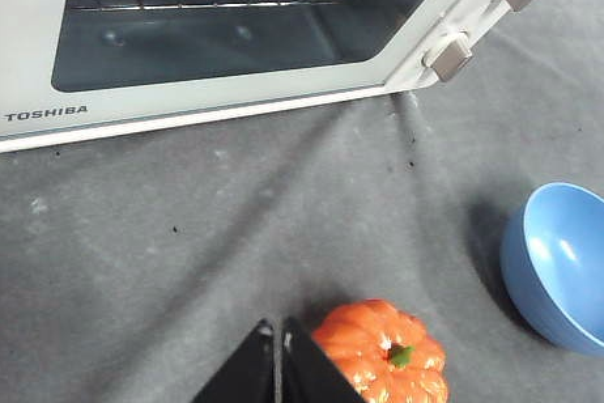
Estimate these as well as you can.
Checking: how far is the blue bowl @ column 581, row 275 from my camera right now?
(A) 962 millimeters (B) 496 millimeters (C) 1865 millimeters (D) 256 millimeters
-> B
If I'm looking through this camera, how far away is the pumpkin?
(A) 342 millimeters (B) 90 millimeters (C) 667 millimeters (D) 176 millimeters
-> A
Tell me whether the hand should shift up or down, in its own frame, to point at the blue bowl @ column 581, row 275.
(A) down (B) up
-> A
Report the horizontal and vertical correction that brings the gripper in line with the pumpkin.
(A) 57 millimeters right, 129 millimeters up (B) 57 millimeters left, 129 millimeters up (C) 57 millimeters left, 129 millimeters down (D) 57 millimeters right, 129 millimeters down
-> D
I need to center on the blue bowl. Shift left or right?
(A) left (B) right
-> B
